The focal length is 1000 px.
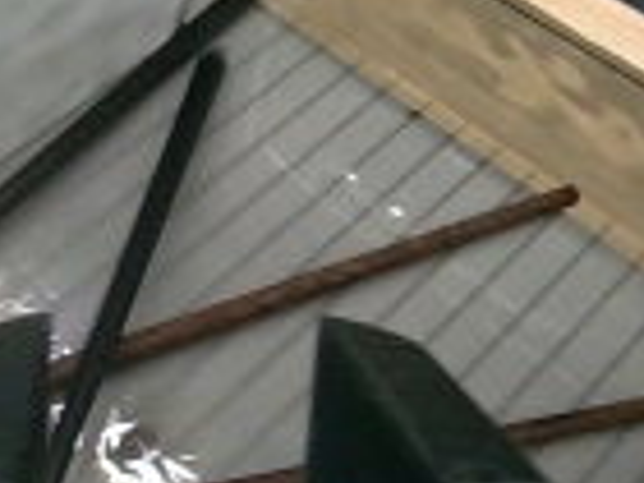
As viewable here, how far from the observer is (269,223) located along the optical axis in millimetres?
231

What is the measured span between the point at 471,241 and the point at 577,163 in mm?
32

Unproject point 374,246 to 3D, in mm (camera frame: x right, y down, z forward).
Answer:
(11, 1, 232)

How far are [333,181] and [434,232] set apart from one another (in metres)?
0.03

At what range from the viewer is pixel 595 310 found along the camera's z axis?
0.23 metres

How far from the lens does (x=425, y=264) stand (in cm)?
23.1

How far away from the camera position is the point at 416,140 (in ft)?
0.82

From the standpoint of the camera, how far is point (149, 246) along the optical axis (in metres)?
0.22

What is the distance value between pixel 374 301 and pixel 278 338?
23 millimetres

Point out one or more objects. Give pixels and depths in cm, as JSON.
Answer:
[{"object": "bin floor", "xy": [397, 296], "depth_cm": 22.5}]

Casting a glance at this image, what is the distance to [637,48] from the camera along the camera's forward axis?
0.24 metres

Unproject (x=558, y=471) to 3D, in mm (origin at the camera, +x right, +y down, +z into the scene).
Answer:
(45, 45, 207)

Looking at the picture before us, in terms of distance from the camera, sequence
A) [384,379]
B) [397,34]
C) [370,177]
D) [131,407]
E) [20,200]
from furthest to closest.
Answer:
[397,34]
[370,177]
[20,200]
[131,407]
[384,379]

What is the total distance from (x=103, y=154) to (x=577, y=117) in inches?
4.21

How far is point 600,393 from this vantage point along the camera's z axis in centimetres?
21.9

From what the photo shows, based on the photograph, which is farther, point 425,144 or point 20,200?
point 425,144

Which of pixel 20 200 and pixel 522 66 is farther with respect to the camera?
pixel 522 66

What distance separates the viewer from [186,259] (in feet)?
0.72
